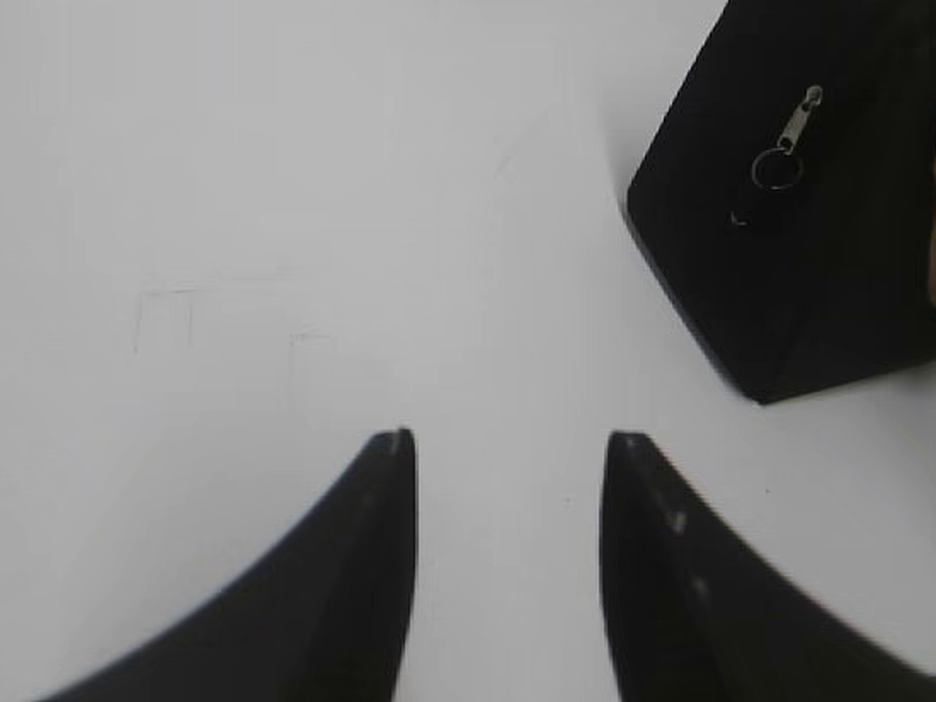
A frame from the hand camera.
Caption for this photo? Black zippered item beside open gripper fingers
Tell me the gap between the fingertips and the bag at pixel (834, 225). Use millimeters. 286 millimetres
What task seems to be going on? The gripper may be about to handle the black, bag-like item, though it isn't touching it yet.
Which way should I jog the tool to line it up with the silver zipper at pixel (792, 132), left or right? Right
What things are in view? A black bag-like item with a silver zipper pull and ring, two dark gripper fingers, and a pale surface with faint marks.
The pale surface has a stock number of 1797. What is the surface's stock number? The surface's stock number is 1797.
